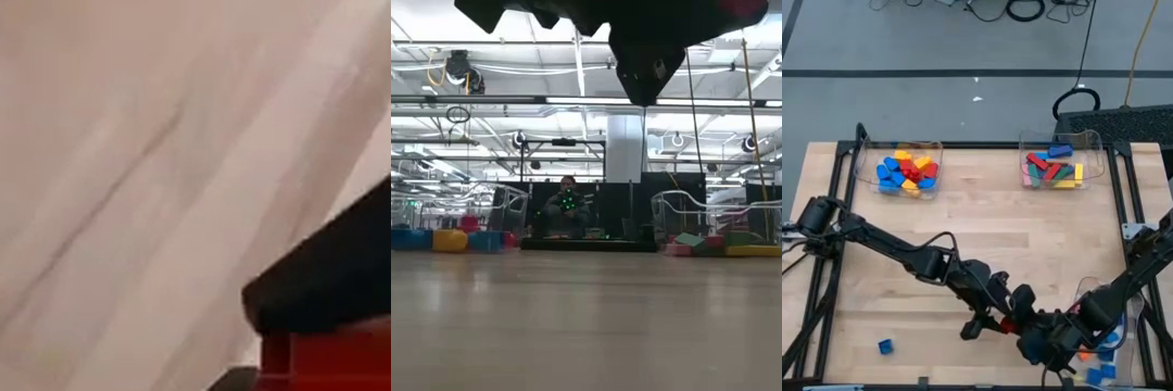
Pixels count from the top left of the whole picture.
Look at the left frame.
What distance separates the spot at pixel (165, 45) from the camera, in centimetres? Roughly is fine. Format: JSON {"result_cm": 29}
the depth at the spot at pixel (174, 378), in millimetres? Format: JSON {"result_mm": 250}
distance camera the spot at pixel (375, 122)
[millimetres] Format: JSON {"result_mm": 335}
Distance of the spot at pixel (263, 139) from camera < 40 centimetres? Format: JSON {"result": true}
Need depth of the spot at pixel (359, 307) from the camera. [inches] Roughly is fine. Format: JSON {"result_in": 4}
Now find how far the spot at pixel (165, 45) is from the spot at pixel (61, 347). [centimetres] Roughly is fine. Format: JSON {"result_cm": 12}
